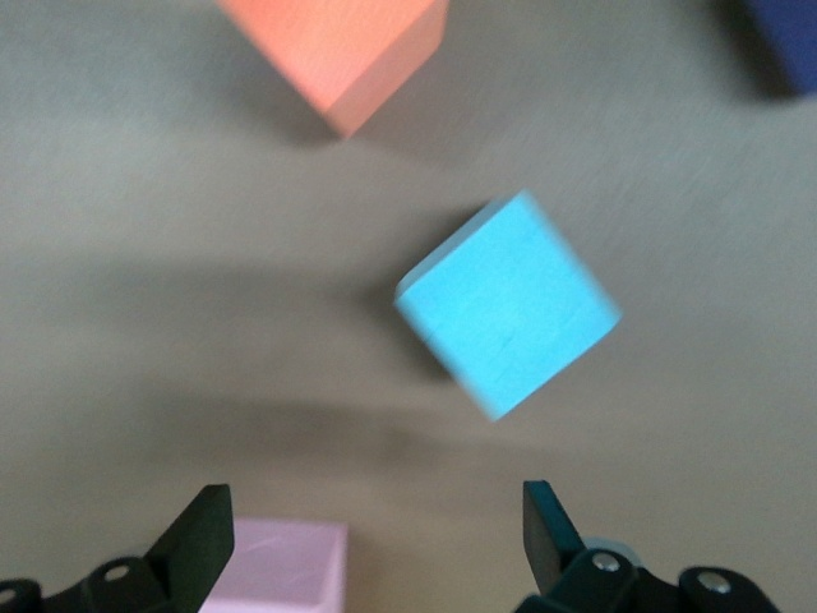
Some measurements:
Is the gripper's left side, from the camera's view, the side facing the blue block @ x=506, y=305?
No
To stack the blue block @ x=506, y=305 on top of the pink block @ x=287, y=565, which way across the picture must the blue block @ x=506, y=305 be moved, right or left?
Left
